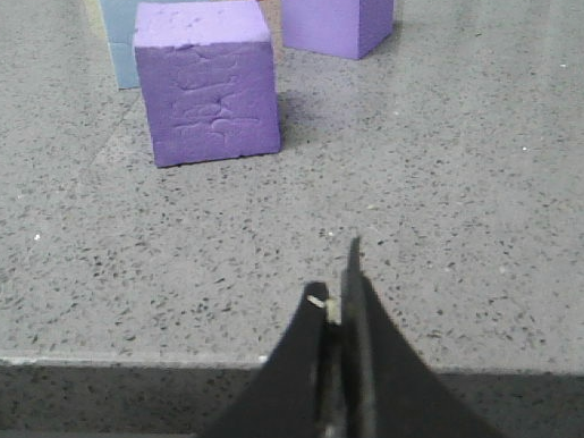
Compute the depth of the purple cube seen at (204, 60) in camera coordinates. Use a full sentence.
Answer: Seen from the camera, the purple cube seen at (204, 60) lies at a depth of 24.1 cm.
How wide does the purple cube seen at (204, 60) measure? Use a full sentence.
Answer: To fit around the purple cube seen at (204, 60), the fingers should spread 5.8 cm.
